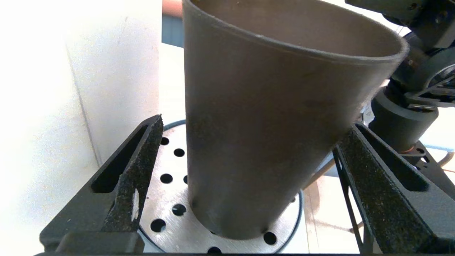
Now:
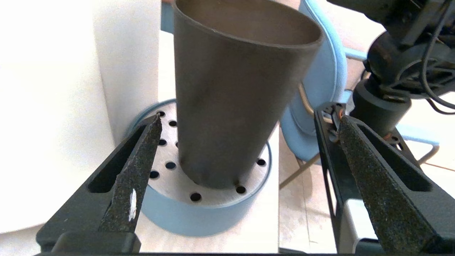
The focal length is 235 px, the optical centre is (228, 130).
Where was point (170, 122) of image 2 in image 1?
[176, 151]
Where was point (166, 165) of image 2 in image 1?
[174, 210]
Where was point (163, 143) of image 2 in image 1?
[169, 179]
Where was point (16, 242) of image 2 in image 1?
out of view
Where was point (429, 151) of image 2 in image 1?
[444, 157]
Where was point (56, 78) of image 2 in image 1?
[12, 116]
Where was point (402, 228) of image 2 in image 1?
on the gripper
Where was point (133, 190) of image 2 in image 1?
on the gripper
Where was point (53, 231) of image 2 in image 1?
on the gripper
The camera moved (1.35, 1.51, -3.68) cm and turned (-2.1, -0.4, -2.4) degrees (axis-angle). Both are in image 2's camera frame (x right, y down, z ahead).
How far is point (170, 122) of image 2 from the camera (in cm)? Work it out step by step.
Same point in image 1: (176, 151)
Lens distortion: small
Corrected for the turn = (176, 151) rotated by (2.1, 0.4, 2.4) degrees = (177, 140)
Disparity in y = 140 - 122 = 18 px
Pixels from centre = 140 - 130 = 10 px
Depth = (focal length × move down - pixels from centre × move ahead) / disparity = (235 × 1.51 - 10 × (-3.68)) / 18 = (354.85 - (-36.8)) / 18 = 391.65 / 18 = 21.8 cm
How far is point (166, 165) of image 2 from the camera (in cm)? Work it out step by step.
Same point in image 1: (174, 210)
Lens distortion: small
Corrected for the turn = (174, 210) rotated by (2.1, 0.4, 2.4) degrees = (173, 198)
Disparity in y = 198 - 165 = 33 px
Pixels from centre = 198 - 130 = 68 px
Depth = (focal length × move down - pixels from centre × move ahead) / disparity = (235 × 1.51 - 68 × (-3.68)) / 33 = (354.85 - (-250.24)) / 33 = 605.09 / 33 = 18.3 cm
